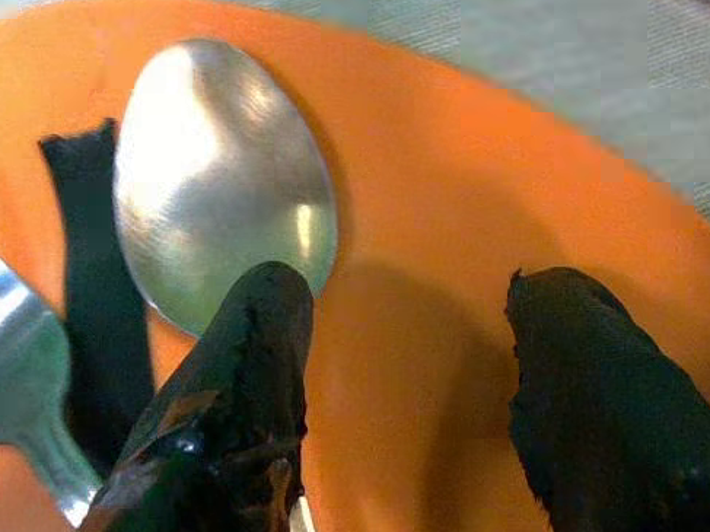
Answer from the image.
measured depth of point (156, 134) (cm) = 12
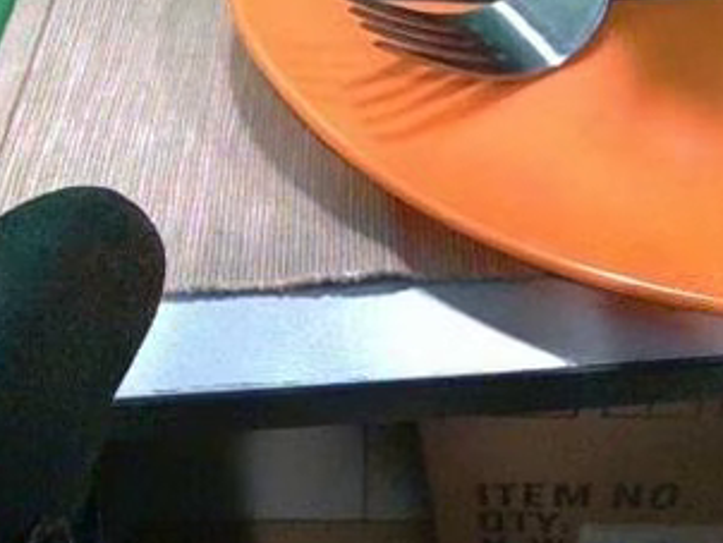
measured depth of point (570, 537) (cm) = 68
